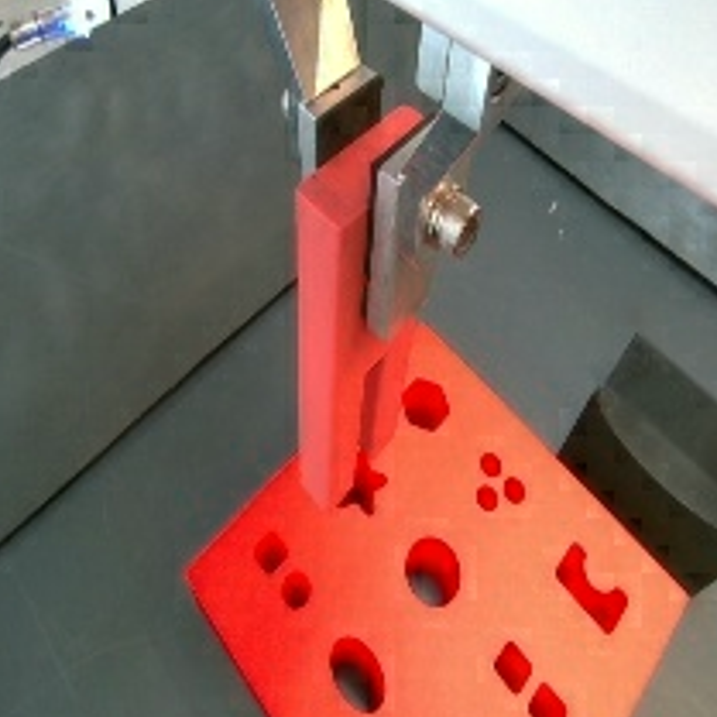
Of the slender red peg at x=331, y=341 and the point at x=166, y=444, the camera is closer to the slender red peg at x=331, y=341.
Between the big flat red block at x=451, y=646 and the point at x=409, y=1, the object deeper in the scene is the big flat red block at x=451, y=646.
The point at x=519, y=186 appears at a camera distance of 597 millimetres.
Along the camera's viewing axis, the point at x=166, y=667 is 352 millimetres out.
